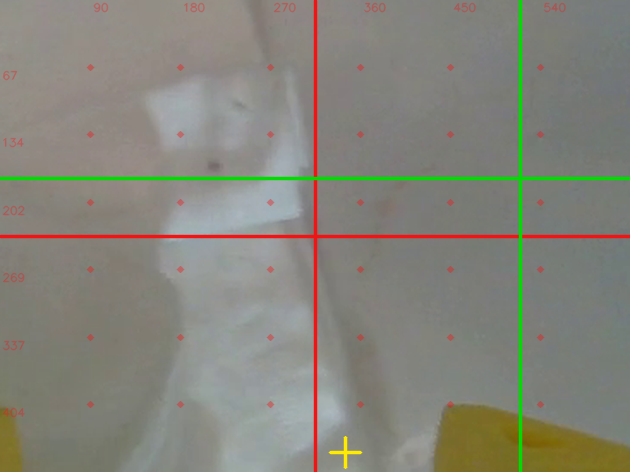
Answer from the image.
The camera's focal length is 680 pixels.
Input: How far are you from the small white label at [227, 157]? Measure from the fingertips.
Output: Right now, the small white label at [227, 157] is 4.4 inches from the gripper tips.
